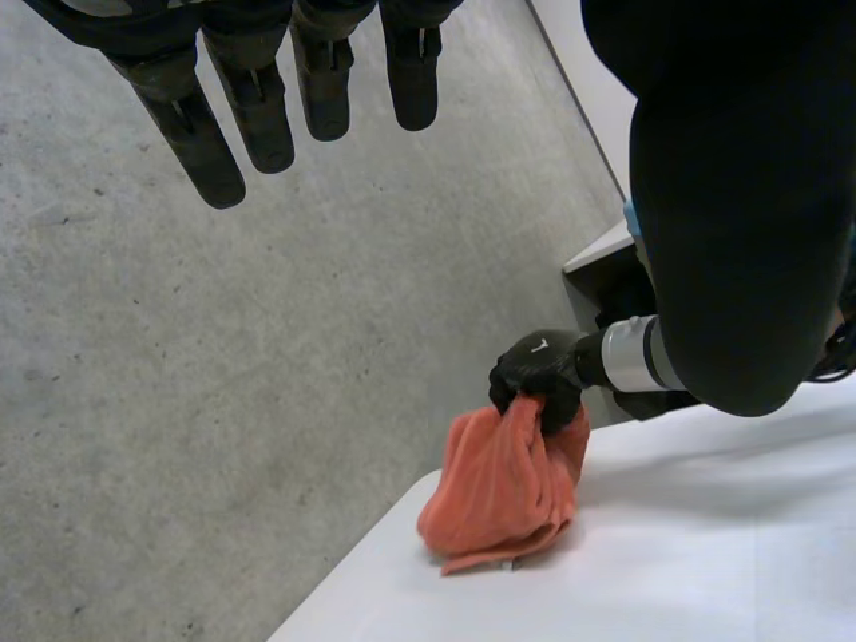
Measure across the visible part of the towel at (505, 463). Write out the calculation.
Real size: about 17.4 cm
Opposite edges: (487, 562), (518, 396)
Size in pixels = sqrt((518 - 487)^2 + (562 - 396)^2) = 169 px
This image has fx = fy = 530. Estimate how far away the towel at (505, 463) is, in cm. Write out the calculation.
Depth = focal length * real size / size in pixels = 530 * 17.4 / 169 = 54.6 cm
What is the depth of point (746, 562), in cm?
37.9
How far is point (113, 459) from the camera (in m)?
0.58
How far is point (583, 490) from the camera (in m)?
0.59
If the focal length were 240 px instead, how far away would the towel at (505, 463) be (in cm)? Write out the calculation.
Depth = focal length * real size / size in pixels = 240 * 17.4 / 169 = 24.7 cm
